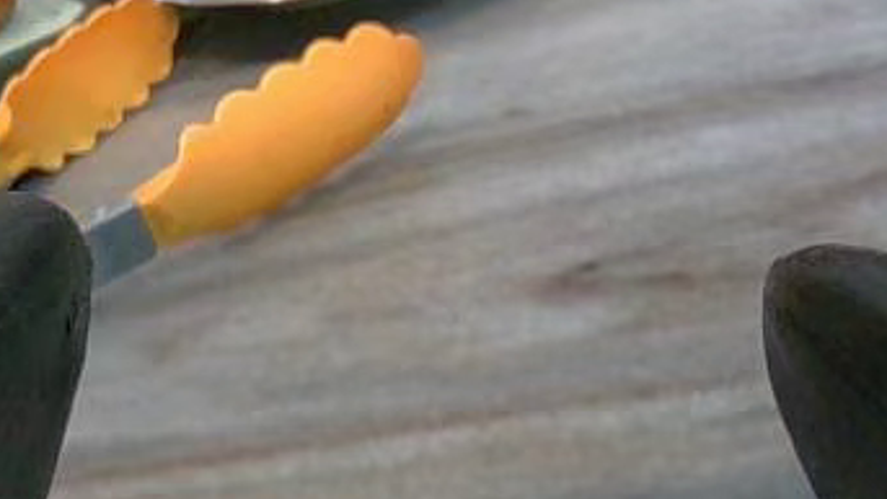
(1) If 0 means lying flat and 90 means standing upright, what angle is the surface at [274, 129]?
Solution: 70 degrees
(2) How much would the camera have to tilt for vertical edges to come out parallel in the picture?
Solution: 35 degrees
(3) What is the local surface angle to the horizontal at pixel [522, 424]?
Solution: 0 degrees
